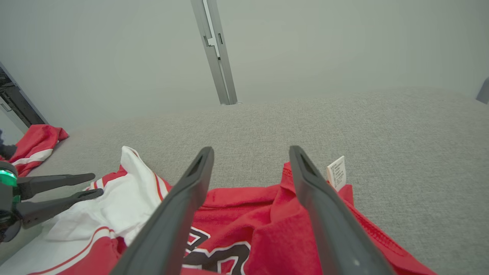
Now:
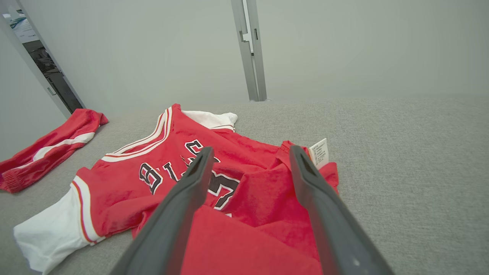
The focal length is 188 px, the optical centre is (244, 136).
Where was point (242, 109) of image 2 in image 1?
[207, 113]
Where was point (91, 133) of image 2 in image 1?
[49, 150]
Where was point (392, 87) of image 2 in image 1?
[351, 84]
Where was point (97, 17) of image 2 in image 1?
[52, 26]
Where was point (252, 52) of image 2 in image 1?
[218, 57]
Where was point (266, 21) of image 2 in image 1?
[229, 26]
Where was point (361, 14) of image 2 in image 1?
[318, 17]
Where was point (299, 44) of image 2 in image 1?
[263, 47]
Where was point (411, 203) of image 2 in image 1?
[356, 193]
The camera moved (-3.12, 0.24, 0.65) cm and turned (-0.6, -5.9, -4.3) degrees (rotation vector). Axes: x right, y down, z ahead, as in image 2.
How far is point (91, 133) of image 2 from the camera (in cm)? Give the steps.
Same point in image 1: (49, 150)
Lens distortion: too large to triangulate
Depth by eye: about 44.3 cm
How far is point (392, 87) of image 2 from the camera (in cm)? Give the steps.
Same point in image 1: (351, 84)
Lens distortion: small
With the camera's turn undone = (351, 84) rotated by (0.6, 5.9, 4.3) degrees = (383, 88)
Disparity in x = 383 - 392 = -9 px, too small to triangulate
Depth by eye: about 64.0 cm
